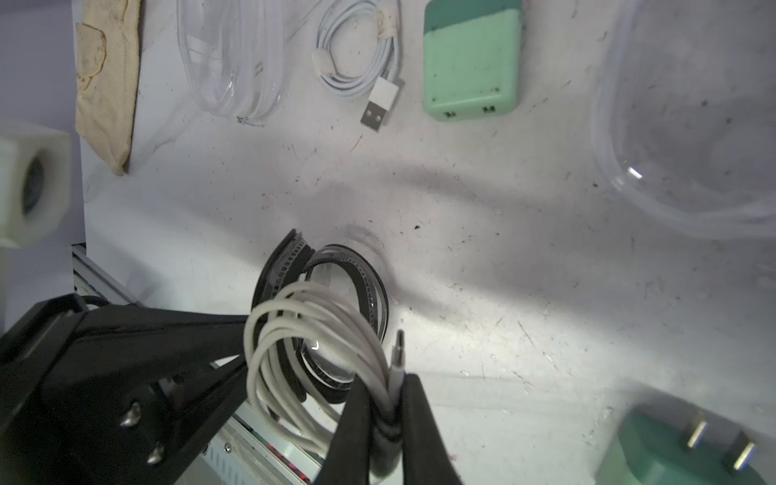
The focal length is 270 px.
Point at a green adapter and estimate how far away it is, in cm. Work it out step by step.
Position in the image: (473, 31)
Opposite edges: (424, 60), (518, 60)
Size in pixels = 518 - 424 = 94 px
Physical size ~ 4.0 cm
Distance from the camera = focal length * physical size / size in pixels = 270 * 4.0 / 94 = 11.5 cm
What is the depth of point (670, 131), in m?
0.109
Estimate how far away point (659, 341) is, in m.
0.118
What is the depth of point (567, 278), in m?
0.132
